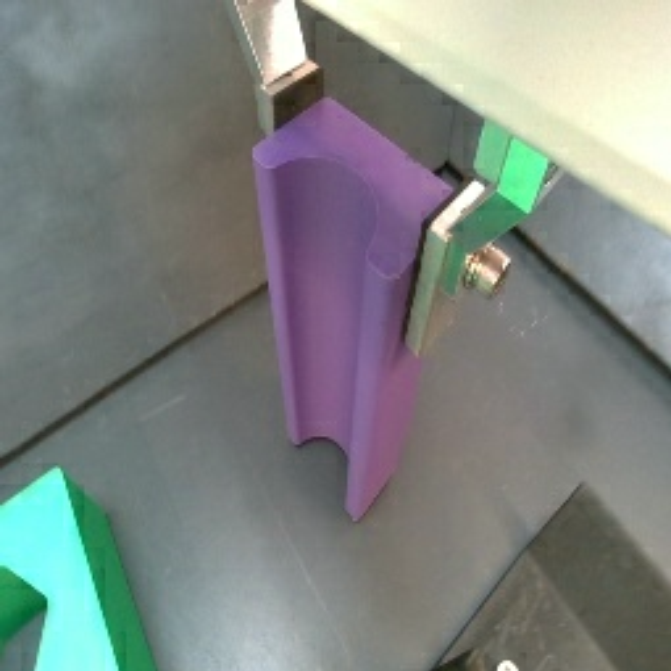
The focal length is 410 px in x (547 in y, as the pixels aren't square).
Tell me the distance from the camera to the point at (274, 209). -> 0.152 m
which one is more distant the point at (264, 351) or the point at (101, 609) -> the point at (264, 351)
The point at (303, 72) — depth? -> 0.152 m
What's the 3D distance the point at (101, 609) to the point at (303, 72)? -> 0.179 m
